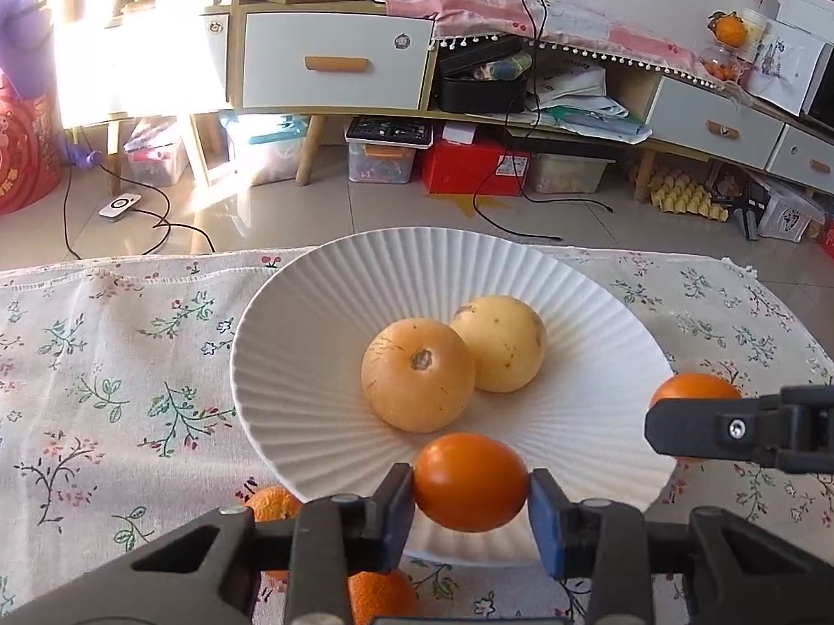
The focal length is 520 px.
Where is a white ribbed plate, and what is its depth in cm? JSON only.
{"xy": [307, 328], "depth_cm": 24.0}
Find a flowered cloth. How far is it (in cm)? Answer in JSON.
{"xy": [85, 418], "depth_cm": 20.8}
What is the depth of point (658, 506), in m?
0.240
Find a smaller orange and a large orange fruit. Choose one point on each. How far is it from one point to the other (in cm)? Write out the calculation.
Smaller orange: at (376, 595), depth ~ 16.0 cm
Large orange fruit: at (469, 477), depth ~ 13.9 cm
Difference in the image plane ~ 5.7 cm
Depth difference = 16.0 - 13.9 = 2.1 cm
Total distance = sqrt(difference in the image plane**2 + depth difference**2) = sqrt(5.7**2 + 2.1**2) = 6.1 cm
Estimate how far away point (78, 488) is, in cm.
17.7
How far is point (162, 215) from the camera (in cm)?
87.0
